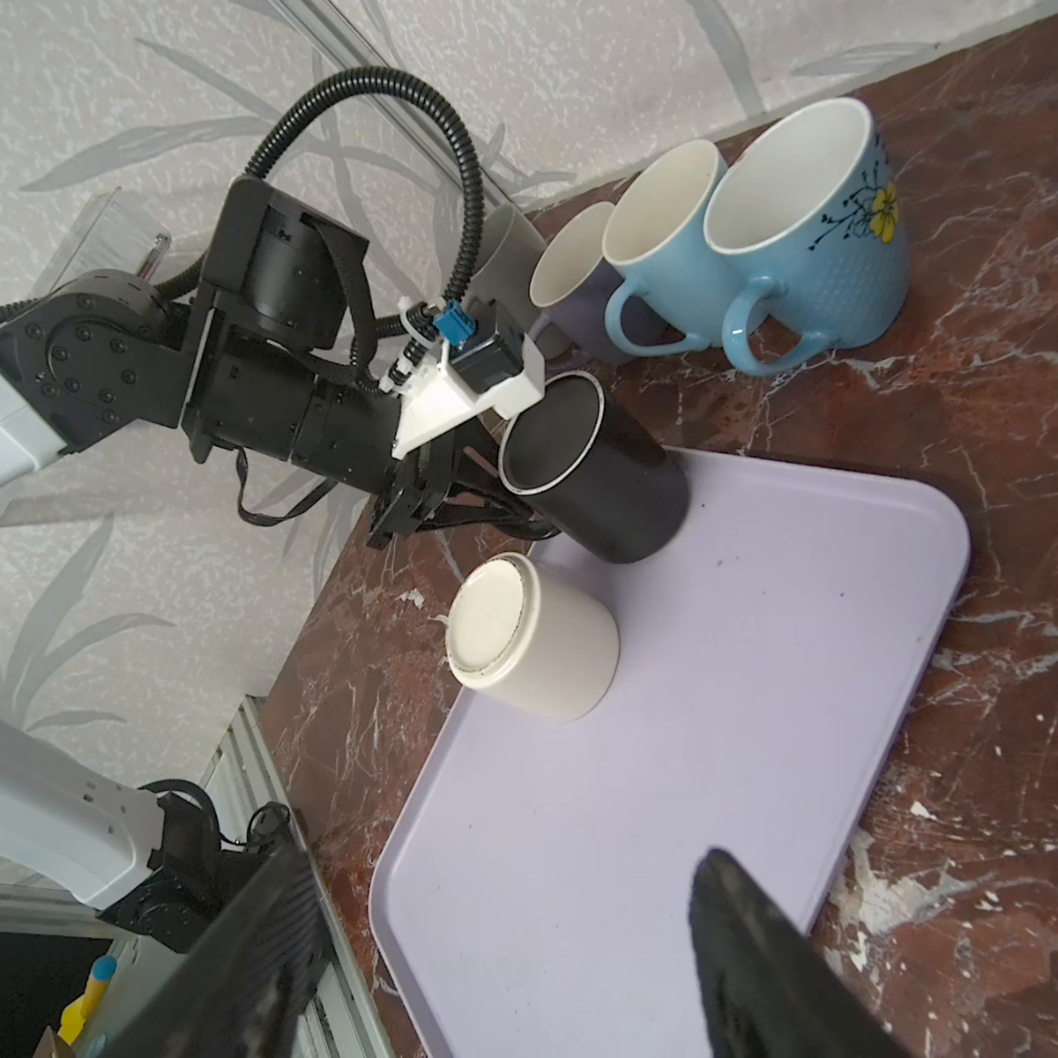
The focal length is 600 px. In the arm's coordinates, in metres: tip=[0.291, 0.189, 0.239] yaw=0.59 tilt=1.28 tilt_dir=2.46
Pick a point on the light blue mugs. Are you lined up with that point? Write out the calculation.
Light blue mugs: pixel (812, 266)
Where the gripper would land if lowered vertically: (927, 972)
Offset right in the image ≈ 0.083 m, ignoring height (the point only appears left of the landing spot because of the viewpoint)
Offset up in the image ≈ 0.259 m
Image right, in the arm's axes = (cos(yaw), sin(yaw)) = (cos(0.59), sin(0.59)) = (0.831, 0.556)
Image up, in the arm's axes = (-sin(yaw), cos(yaw)) = (-0.556, 0.831)
Move = offset right × image right + offset up × image up = 0.083 × (0.831, 0.556) + 0.259 × (-0.556, 0.831) = (-0.075, 0.261) m
Target = tip + move = (0.291, 0.189) + (-0.075, 0.261) = (0.216, 0.450) m
Length of the move = √((-0.075)² + 0.261²) = 0.272 m
Lined up (within 0.02 m)? 0.272 ≥ 0.02, so no
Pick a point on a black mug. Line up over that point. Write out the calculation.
Black mug: pixel (622, 495)
Where the gripper would land if lowered vertically: (927, 972)
Offset right in the image ≈ -0.054 m
Offset up in the image ≈ 0.220 m
Image right, in the arm's axes = (cos(yaw), sin(yaw)) = (cos(0.59), sin(0.59)) = (0.831, 0.556)
Image up, in the arm's axes = (-sin(yaw), cos(yaw)) = (-0.556, 0.831)
Move = offset right × image right + offset up × image up = -0.054 × (0.831, 0.556) + 0.220 × (-0.556, 0.831) = (-0.167, 0.153) m
Target = tip + move = (0.291, 0.189) + (-0.167, 0.153) = (0.124, 0.342) m
Length of the move = √((-0.167)² + 0.153²) = 0.226 m
Lined up already (within 0.02 m)? 0.226 ≥ 0.02, so no
